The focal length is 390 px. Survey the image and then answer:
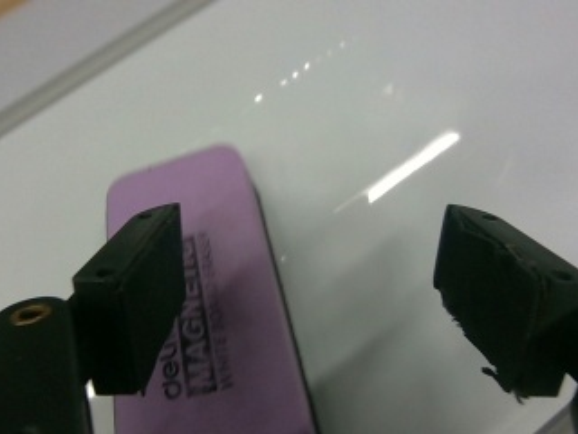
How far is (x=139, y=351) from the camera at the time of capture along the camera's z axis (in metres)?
0.070

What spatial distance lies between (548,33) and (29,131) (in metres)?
0.252

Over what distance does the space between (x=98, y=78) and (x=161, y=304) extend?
0.571ft

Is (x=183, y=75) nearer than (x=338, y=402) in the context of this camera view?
No

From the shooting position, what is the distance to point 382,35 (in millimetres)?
187

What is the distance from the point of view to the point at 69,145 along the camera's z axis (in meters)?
0.190

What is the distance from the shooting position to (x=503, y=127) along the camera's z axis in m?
0.156

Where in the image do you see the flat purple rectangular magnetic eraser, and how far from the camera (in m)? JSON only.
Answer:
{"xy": [208, 299], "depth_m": 0.106}

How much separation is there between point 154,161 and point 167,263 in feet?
0.341

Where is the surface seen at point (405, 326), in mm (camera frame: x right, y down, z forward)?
(38, 36, 131)

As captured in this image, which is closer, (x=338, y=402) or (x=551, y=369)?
(x=551, y=369)

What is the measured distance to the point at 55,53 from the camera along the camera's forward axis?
0.233 metres

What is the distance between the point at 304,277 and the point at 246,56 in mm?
118

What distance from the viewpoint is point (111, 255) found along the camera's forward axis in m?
0.073

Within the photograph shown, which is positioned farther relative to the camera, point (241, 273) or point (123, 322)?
point (241, 273)

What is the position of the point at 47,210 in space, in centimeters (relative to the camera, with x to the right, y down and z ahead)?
(-11.1, -0.3, 17.5)

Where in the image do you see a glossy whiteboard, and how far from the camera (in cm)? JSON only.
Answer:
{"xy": [434, 100], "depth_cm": 16.7}

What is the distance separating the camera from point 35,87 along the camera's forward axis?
0.222 m

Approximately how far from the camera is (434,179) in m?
0.151
